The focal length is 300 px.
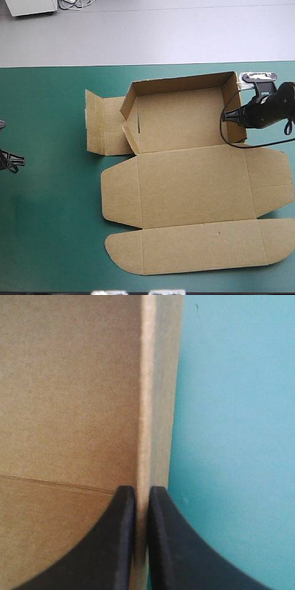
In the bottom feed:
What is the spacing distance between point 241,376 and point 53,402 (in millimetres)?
154

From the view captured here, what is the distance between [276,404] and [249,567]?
129 mm

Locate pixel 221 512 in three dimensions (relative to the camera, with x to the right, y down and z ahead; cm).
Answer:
(5.9, 5.5, 24.7)

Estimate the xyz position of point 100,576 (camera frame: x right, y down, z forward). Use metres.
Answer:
(-0.010, 0.028, 0.064)

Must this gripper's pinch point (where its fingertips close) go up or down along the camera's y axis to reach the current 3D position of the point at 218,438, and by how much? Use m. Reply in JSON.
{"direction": "up", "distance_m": 0.030}

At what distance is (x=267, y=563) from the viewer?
241 millimetres

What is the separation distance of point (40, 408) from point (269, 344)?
0.192 m

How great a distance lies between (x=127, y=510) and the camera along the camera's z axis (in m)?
0.098

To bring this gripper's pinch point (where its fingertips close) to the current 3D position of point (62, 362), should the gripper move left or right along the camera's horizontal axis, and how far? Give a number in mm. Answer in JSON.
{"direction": "left", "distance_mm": 56}

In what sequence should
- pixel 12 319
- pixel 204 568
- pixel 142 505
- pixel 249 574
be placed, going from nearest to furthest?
pixel 204 568 → pixel 142 505 → pixel 12 319 → pixel 249 574

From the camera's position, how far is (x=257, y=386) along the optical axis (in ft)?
0.829

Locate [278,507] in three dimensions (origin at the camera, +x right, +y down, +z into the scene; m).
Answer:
(0.101, 0.050, 0.243)

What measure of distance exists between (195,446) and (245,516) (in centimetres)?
6.6

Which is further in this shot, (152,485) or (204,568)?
(152,485)

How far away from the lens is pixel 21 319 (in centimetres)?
19.9

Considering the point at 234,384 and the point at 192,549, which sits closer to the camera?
the point at 192,549

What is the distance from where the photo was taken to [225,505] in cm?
24.7

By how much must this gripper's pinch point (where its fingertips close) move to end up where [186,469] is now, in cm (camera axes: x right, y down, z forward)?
(3.4, -0.4, 12.9)

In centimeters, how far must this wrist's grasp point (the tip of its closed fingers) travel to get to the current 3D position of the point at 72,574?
6.0

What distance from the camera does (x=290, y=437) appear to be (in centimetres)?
24.7

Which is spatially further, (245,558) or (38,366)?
(245,558)

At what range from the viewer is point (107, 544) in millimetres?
79

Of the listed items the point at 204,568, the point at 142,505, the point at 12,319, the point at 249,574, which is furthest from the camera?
the point at 249,574

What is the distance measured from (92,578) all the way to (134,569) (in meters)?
0.054

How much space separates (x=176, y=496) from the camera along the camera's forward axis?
9.91 inches

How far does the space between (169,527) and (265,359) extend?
0.211 metres

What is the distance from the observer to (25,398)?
21.8cm
